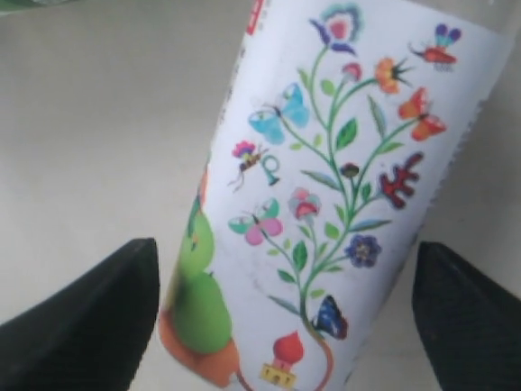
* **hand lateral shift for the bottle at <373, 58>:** 17 mm right
